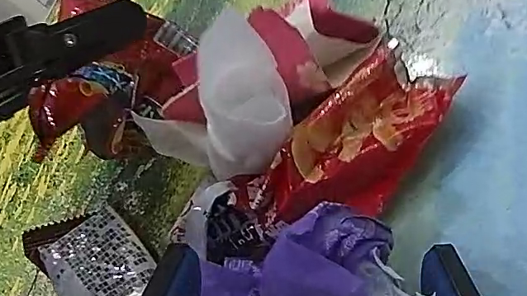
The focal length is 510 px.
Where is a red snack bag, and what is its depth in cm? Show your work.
Pixel: (362, 138)
Endpoints: (316, 108), (399, 182)
Size in pixels = √((399 − 316)² + (182 − 108)²) = 111 px
True size ≈ 3.2 cm
Distance from the camera = focal length × true size ÷ size in pixels = 510 × 3.2 ÷ 111 = 14.7 cm
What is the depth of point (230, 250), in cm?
14.2
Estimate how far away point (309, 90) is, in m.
0.148
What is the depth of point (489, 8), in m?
0.161
